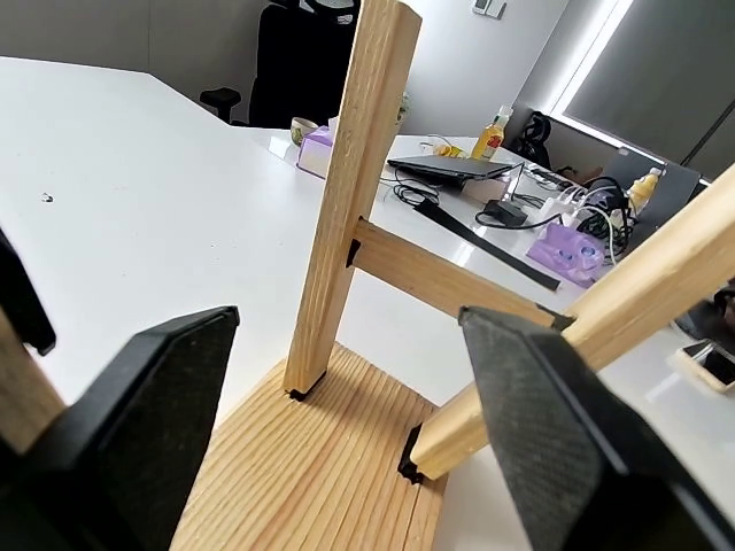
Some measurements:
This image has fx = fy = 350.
What is the depth value of pixel column 526, row 349? Give it in mm.
It's roughly 69 mm from the lens.

what is distance of pixel column 393, row 30 to the camera
Give it in mm.
I'd say 127 mm.

What's the camera's distance to pixel column 719, row 361? Give it in mm.
424 mm or so.

Where along the depth axis is pixel column 500, row 266, counting from the camera? Give it in mm.
481 mm or so.

